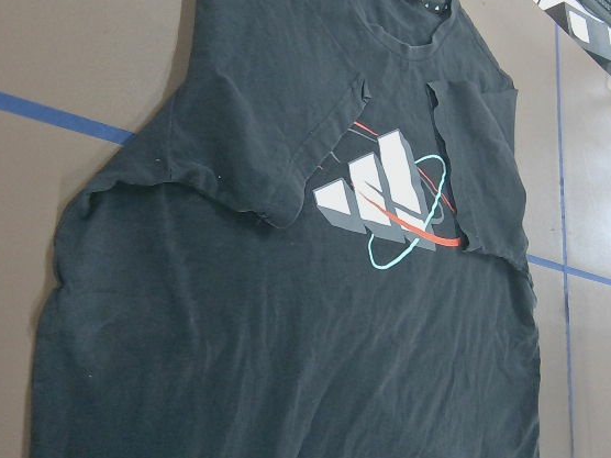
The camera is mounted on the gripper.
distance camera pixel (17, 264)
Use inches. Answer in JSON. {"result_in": 11.0}
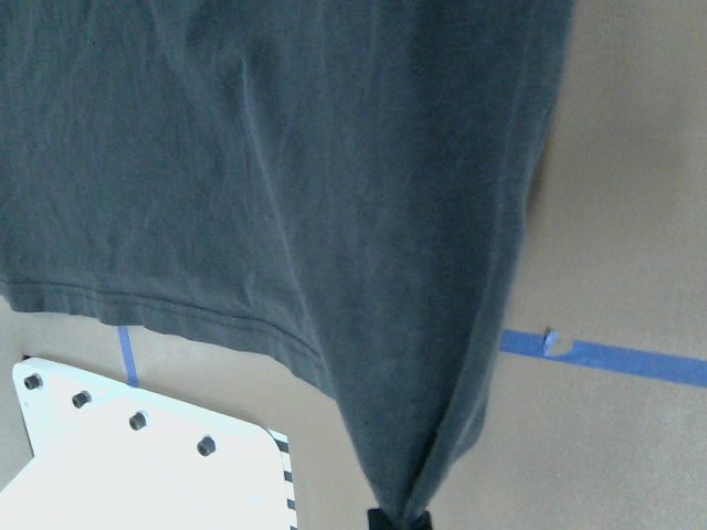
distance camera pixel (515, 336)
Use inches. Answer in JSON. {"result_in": 8.0}
